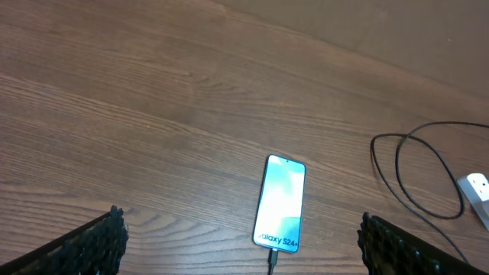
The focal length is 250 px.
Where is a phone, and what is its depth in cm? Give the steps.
Location: (279, 215)
Endpoints: (275, 247), (288, 160)
Apparent size = sqrt((288 - 275)**2 + (247 - 160)**2) = 88 px
Actual size ~ 15.3 cm
Distance from the camera = focal length * actual size / apparent size = 250 * 15.3 / 88 = 43.5 cm
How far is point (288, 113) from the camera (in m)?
0.53
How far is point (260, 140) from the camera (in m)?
0.48
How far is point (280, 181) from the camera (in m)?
0.44
